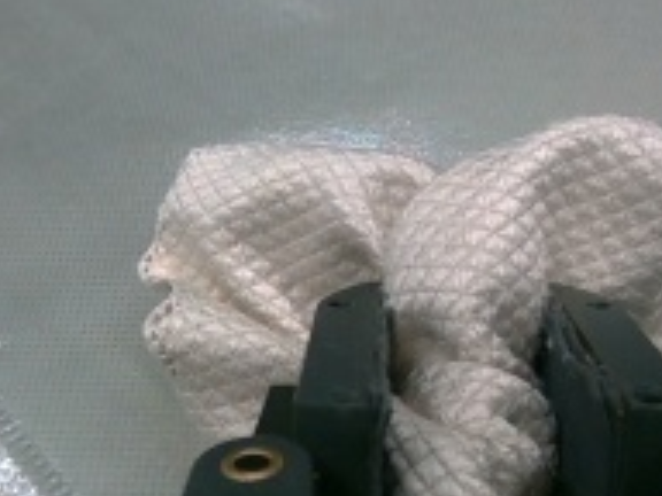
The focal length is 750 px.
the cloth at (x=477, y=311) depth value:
8.5 cm
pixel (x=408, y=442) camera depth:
7.7 cm
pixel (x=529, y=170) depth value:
9.3 cm
